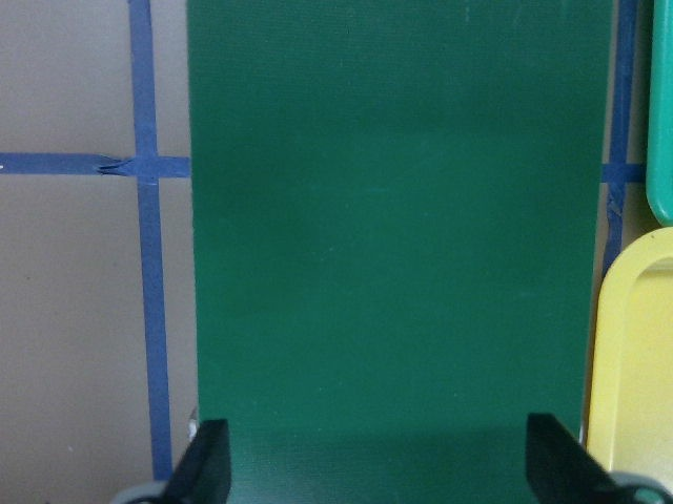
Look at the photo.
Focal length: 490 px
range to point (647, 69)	9.5 in
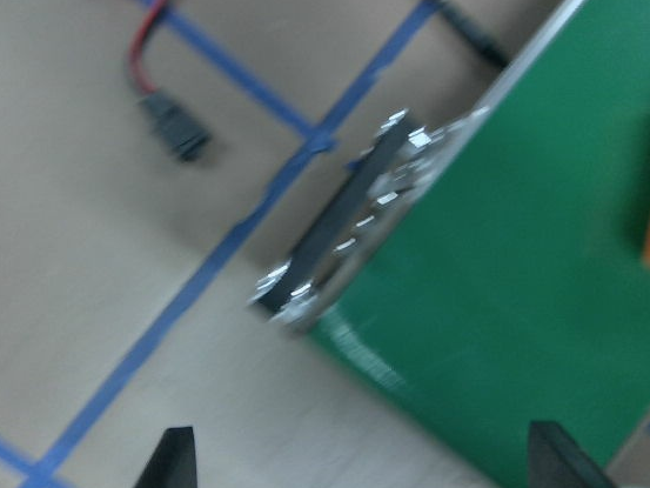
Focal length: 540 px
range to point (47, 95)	10.9 in
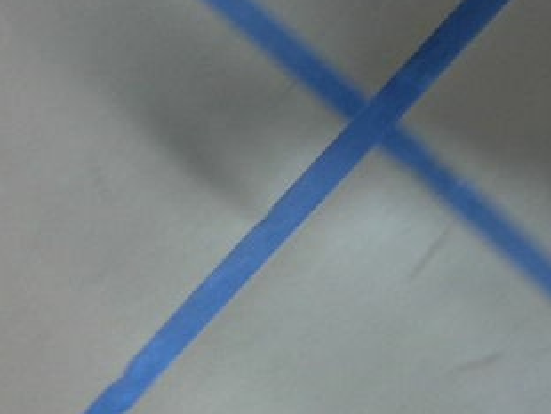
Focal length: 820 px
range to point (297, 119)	9.8 in
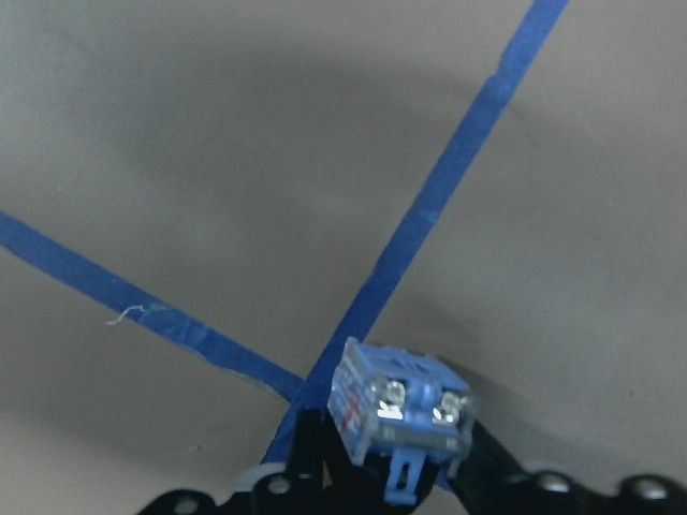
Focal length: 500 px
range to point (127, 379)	6.3 in
